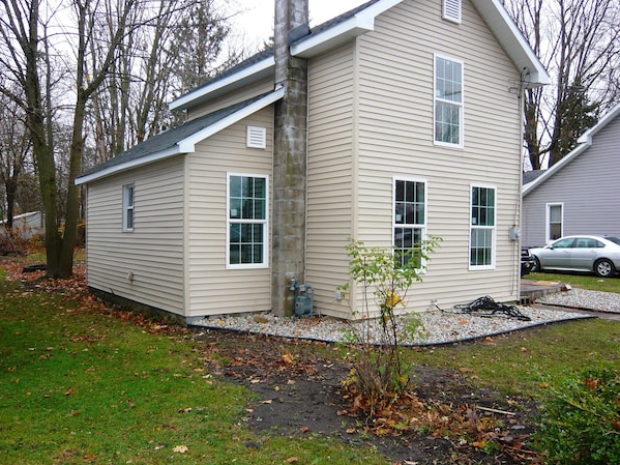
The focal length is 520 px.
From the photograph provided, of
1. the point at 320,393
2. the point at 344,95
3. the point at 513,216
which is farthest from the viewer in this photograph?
the point at 513,216

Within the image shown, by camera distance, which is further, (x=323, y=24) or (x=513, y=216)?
(x=513, y=216)

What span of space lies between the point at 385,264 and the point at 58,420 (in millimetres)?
3279

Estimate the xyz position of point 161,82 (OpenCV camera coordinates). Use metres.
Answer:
(-6.71, -6.80, 23.47)

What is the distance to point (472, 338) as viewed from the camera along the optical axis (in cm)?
815

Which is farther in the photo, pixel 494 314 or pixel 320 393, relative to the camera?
pixel 494 314

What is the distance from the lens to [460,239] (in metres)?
10.7

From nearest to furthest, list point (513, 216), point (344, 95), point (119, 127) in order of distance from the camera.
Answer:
point (344, 95) < point (513, 216) < point (119, 127)

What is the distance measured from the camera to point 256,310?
967cm

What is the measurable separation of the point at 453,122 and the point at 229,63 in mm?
16818

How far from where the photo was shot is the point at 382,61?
30.4 feet

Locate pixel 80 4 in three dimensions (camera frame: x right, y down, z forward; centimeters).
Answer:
(-598, -592, 1350)

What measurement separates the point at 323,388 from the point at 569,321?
252 inches

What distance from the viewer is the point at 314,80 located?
9790 mm

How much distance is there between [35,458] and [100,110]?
24274mm

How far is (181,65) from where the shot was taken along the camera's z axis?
21562 mm

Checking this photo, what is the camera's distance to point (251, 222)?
9.66 m

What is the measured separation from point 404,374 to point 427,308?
529cm

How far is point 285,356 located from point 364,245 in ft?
9.61

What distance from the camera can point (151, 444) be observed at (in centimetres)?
410

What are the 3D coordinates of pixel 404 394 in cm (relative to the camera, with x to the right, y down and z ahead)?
(91, 157, 499)

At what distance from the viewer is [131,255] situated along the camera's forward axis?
448 inches

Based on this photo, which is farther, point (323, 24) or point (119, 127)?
point (119, 127)
